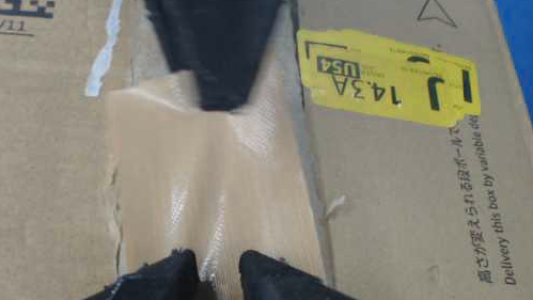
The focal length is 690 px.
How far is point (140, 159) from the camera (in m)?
0.187
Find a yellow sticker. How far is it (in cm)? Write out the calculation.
Pixel: (386, 78)
Endpoints: (299, 60), (478, 95)
Apparent size = √((478 − 299)² + (95 − 60)²) = 182 px
Real size ≈ 6.1 cm
Distance from the camera = focal length × real size ÷ apparent size = 690 × 6.1 ÷ 182 = 23.1 cm
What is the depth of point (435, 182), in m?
0.205
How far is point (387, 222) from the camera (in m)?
0.195
